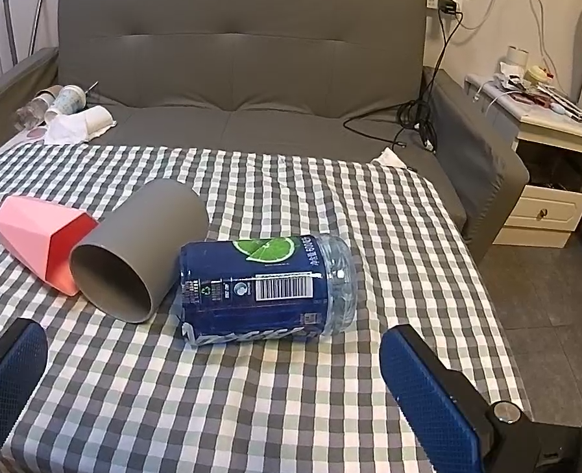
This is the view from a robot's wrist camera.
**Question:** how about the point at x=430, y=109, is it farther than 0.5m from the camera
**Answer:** Yes

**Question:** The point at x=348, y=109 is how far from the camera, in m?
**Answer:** 1.159m

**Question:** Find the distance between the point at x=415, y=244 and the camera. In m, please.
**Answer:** 0.385m

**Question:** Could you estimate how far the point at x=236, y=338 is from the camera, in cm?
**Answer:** 25.2cm

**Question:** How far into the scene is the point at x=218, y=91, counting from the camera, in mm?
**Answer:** 1127mm

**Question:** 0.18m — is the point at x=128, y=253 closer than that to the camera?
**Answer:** No

